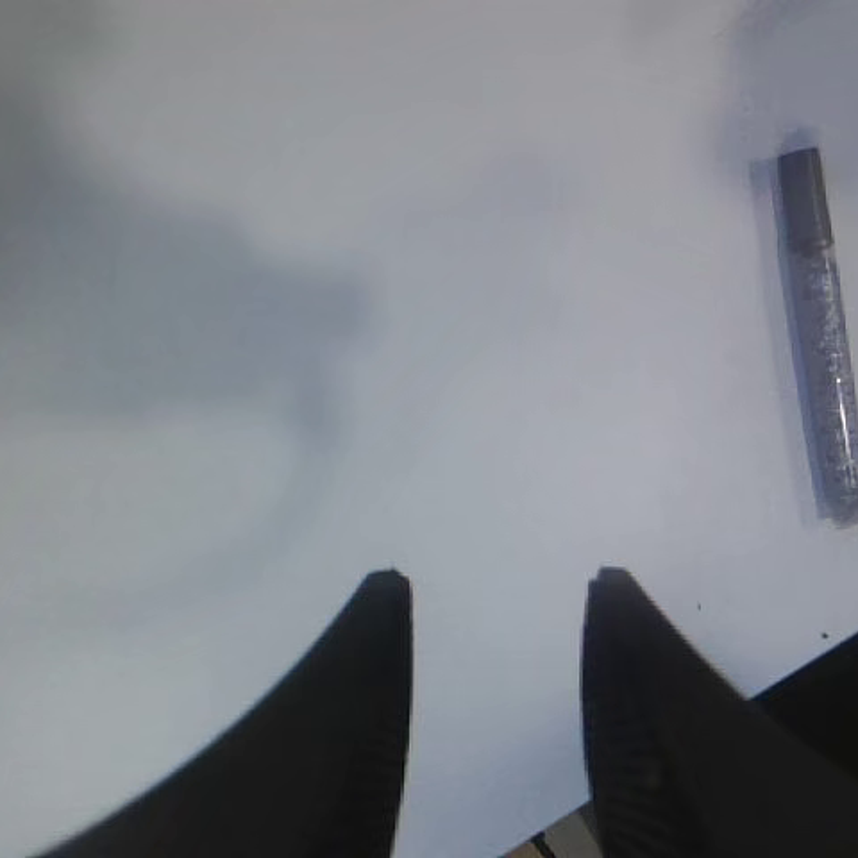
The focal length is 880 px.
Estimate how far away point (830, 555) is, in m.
0.314
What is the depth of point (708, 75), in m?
0.288
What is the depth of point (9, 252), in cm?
27.8
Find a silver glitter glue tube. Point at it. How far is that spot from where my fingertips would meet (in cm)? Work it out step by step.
Where the fingertips would meet: pixel (499, 631), depth ≈ 12.0 cm
Silver glitter glue tube: pixel (814, 276), depth ≈ 29.0 cm
Ahead = object depth - fingertip depth = 29.0 - 12.0 = 17.0 cm
Right of the fingertips ≈ 10.7 cm
Down from the fingertips ≈ -7.2 cm
Straight-line distance = √(ahead² + right² + down²) = √(17.0² + 10.7² + (-7.2)²) = 21.3 cm
